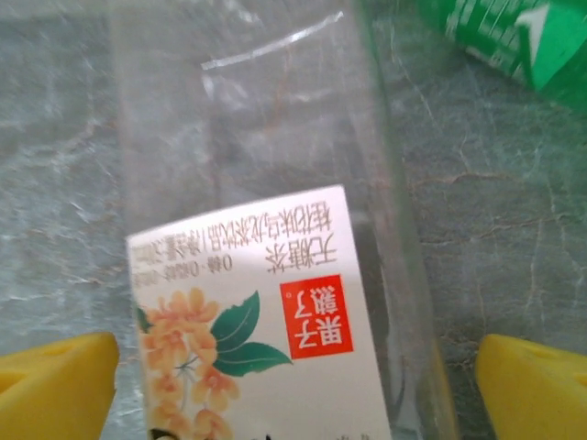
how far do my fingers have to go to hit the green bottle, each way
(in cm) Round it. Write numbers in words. right by five centimetres, up by seven centimetres, forward by two centimetres
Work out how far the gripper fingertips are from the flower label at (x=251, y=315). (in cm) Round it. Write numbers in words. three centimetres
